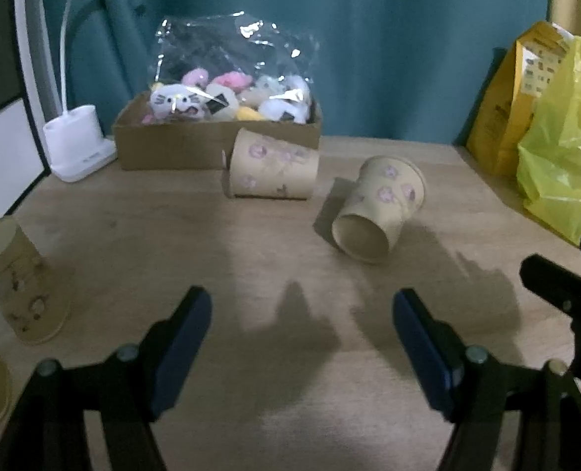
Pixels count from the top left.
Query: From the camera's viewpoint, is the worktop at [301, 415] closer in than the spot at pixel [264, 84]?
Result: yes
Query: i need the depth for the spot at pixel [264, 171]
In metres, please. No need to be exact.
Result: 0.28 metres
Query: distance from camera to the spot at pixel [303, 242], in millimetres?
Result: 275 millimetres
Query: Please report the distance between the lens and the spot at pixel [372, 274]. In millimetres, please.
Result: 248 millimetres
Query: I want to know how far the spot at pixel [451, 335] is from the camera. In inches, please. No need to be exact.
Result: 3 inches
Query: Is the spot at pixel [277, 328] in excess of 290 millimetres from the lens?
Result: no
